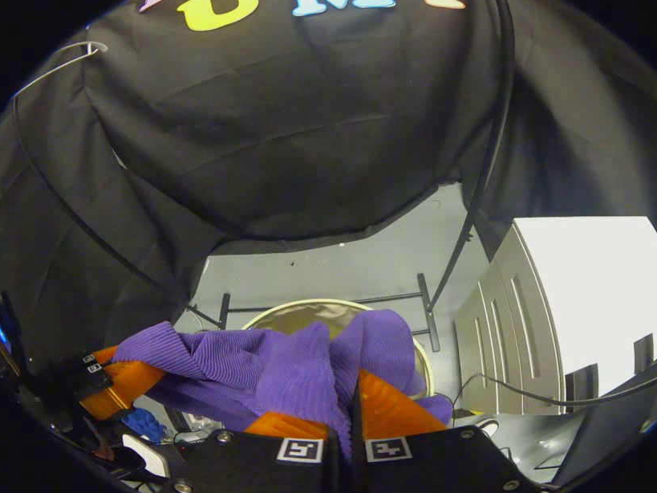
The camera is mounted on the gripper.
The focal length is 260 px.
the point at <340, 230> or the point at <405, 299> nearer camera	The point at <405, 299>
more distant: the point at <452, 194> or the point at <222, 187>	The point at <452, 194>
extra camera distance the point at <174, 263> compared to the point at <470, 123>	27 cm
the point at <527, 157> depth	71 cm
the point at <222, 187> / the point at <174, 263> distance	54 cm
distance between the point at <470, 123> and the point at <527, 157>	32 cm
